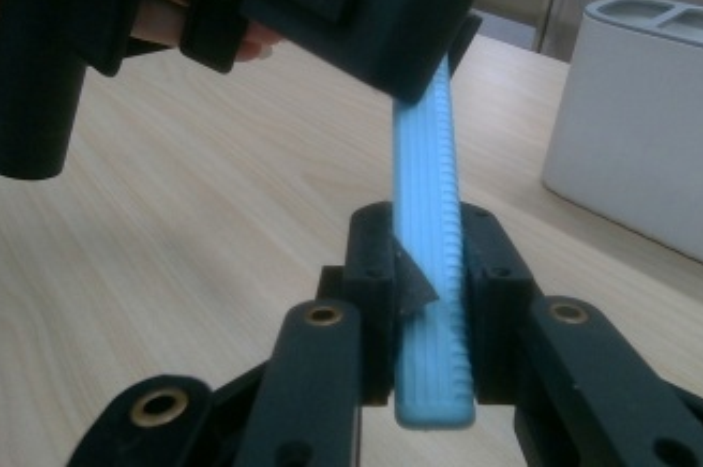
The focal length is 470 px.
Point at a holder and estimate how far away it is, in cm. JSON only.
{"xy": [697, 133], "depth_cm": 22.9}
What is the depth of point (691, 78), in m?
0.220
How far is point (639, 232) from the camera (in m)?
0.275
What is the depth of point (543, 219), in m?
0.284
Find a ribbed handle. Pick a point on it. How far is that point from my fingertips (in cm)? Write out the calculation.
Where the fingertips would meet: at (413, 236), depth ≈ 11.2 cm
Ribbed handle: at (434, 275), depth ≈ 7.9 cm
Forward = object depth − fingertip depth = 7.9 − 11.2 = -3.3 cm
Right of the fingertips ≈ 0.1 cm
Down from the fingertips ≈ 0.5 cm
Straight-line distance = √(forward² + right² + down²) = √((-3.3)² + 0.1² + 0.5²) = 3.3 cm
